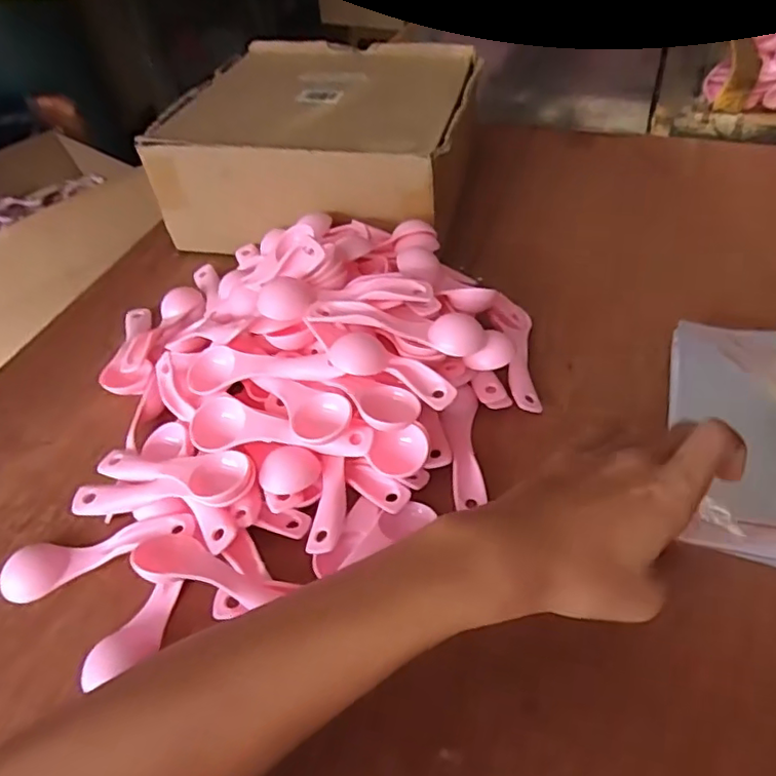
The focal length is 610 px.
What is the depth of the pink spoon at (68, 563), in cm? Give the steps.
Opposite edges: (1, 595), (189, 513)
Real span parallel to the image plane ≈ 11.8 cm
Span in pixels = √((189 − 1)² + (595 − 513)²) = 205 px
Depth = focal length × real span / span in pixels = 610 × 11.8 / 205 = 35.1 cm
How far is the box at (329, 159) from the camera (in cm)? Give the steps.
Opposite edges: (137, 145), (471, 145)
Real span parallel to the image plane ≈ 32.2 cm
Span in pixels = 471 − 137 = 334 px
Depth = focal length × real span / span in pixels = 610 × 32.2 / 334 = 58.8 cm
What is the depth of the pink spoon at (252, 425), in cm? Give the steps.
Opposite edges: (189, 424), (373, 431)
Real span parallel to the image plane ≈ 11.0 cm
Span in pixels = √((373 − 189)² + (431 − 424)²) = 184 px
Depth = focal length × real span / span in pixels = 610 × 11.0 / 184 = 36.5 cm
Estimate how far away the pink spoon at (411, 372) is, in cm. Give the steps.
Opposite edges: (332, 343), (456, 394)
Real span parallel to the image plane ≈ 8.2 cm
Span in pixels = √((456 − 332)² + (394 − 343)²) = 134 px
Depth = focal length × real span / span in pixels = 610 × 8.2 / 134 = 37.3 cm
